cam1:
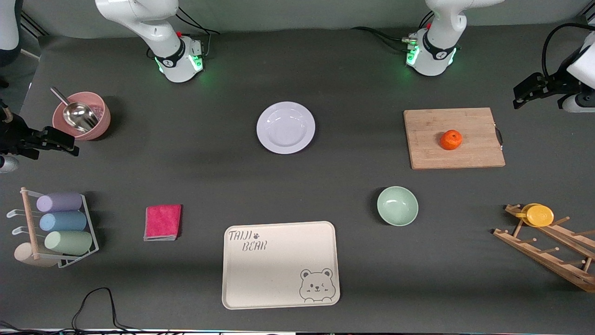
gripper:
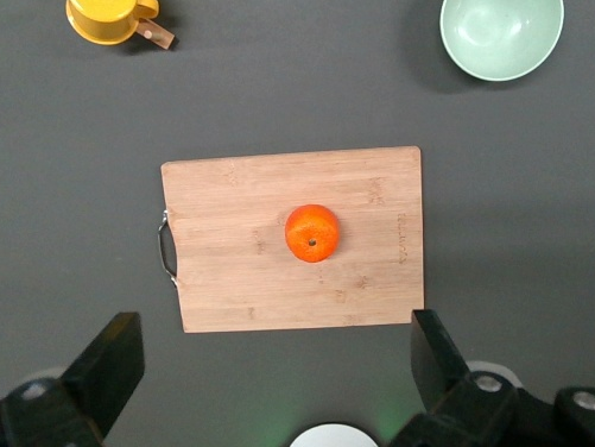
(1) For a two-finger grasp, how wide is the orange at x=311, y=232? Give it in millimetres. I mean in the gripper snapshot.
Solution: 66 millimetres
